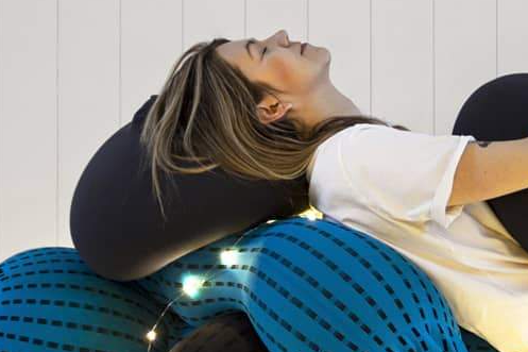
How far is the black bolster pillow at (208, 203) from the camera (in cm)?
180.7
